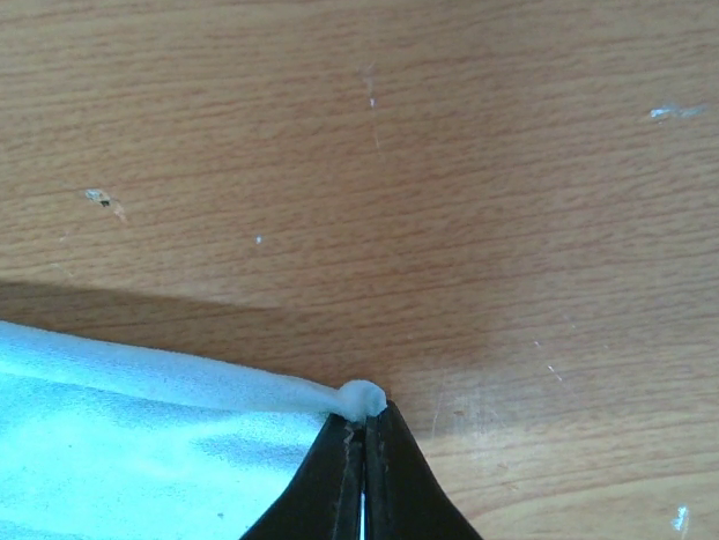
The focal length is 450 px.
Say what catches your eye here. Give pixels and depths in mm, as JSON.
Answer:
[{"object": "cloth", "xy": [127, 452], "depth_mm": 97}]

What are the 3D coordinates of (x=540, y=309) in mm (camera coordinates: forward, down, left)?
(89, 8, -36)

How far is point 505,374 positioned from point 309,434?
0.043 metres

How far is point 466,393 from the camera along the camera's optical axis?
0.311 ft

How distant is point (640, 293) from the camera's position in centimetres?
8.8

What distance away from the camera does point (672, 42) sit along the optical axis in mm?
75

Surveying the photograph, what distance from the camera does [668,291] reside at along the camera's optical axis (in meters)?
0.088

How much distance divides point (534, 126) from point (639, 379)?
5.7 cm

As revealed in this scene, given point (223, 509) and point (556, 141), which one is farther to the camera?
point (223, 509)

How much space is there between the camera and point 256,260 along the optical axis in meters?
0.088

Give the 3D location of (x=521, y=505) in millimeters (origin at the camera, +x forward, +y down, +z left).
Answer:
(102, 53, -37)

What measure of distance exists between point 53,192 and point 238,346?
1.80 inches

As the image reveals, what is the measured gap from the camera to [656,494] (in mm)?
101

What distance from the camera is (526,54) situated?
7.6cm

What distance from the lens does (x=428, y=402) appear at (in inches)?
3.76

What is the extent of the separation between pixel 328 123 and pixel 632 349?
0.075 meters

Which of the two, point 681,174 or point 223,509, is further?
point 223,509
